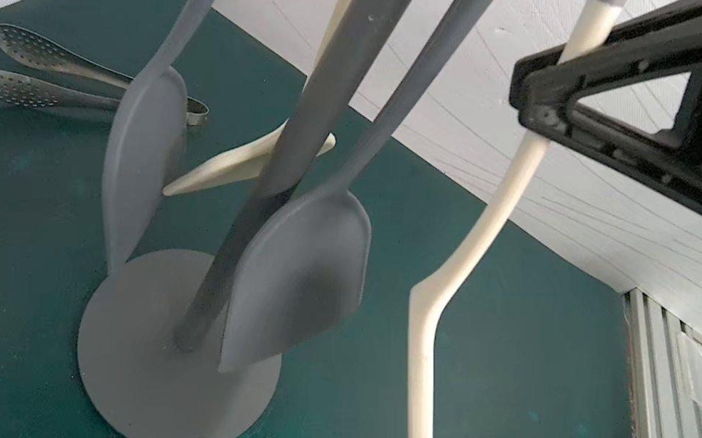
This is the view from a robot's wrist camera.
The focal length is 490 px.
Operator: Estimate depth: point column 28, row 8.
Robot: 43.2 centimetres
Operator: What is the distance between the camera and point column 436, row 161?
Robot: 63.8 centimetres
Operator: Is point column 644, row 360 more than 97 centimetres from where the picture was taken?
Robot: no
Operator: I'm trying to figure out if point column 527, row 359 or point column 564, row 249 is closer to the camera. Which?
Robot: point column 527, row 359
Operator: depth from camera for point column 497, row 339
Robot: 48.5 centimetres
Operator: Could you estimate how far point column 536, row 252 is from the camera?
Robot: 59.6 centimetres
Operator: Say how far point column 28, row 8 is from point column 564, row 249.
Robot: 65.2 centimetres
